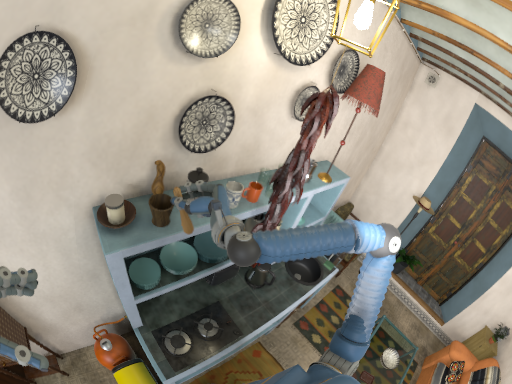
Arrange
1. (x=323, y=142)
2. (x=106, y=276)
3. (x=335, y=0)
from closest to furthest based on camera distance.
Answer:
(x=335, y=0)
(x=106, y=276)
(x=323, y=142)

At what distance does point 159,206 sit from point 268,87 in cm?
74.3

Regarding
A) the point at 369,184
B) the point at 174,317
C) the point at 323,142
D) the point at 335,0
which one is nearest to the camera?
the point at 335,0

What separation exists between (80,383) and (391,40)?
395.8 centimetres

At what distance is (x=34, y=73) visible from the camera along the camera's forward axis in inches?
15.41

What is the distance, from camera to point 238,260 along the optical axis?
0.50 meters

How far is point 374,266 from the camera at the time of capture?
57.5cm

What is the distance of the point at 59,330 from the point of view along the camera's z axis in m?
1.05

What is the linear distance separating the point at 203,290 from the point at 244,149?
1037 millimetres

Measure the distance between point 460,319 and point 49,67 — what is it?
461.3cm

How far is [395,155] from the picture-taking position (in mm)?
2724

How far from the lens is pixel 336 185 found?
5.595 feet

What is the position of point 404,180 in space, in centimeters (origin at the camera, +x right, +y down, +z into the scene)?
(200.3, -15.5, 269.0)

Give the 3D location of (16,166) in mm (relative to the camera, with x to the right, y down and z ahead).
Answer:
(-830, -88, 493)

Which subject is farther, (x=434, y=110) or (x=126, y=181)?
(x=434, y=110)

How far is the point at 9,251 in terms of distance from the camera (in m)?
0.59

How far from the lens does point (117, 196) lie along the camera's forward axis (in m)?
0.78

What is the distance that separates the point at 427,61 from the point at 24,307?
437.3 cm

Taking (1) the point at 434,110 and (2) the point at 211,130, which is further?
(1) the point at 434,110

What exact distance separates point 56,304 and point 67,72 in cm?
132.7

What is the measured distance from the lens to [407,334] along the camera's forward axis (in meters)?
2.40

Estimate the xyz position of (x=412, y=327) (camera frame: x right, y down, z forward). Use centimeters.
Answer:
(235.2, 203.6, 251.2)
